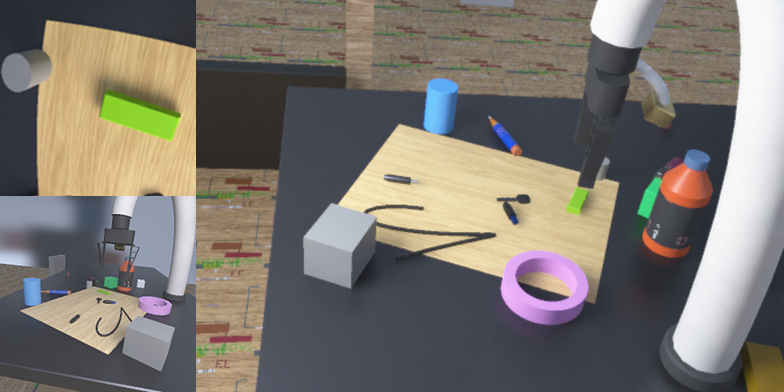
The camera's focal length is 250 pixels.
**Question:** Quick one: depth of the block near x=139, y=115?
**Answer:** Around 17.1 cm.

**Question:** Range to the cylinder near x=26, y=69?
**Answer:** Around 16.8 cm.

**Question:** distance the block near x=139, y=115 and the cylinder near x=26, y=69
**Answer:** Around 8.3 cm.

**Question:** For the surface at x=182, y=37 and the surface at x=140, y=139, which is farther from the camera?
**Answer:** The surface at x=140, y=139.

